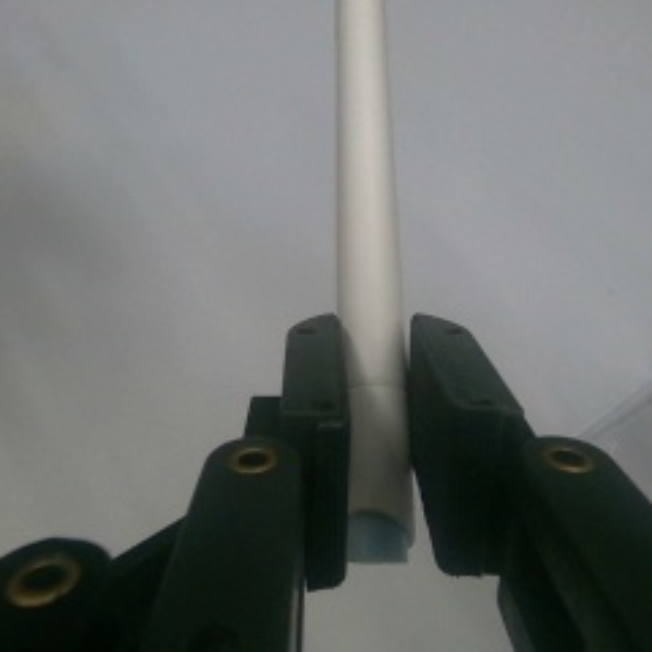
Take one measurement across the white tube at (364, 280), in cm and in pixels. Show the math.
Real size ≈ 1.0 cm
Opposite edges: (337, 282), (400, 279)
Apparent size = √((400 − 337)² + (282 − 279)²) = 63 px
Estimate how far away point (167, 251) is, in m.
0.271
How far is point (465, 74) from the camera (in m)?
0.338
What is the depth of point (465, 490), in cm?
7.4
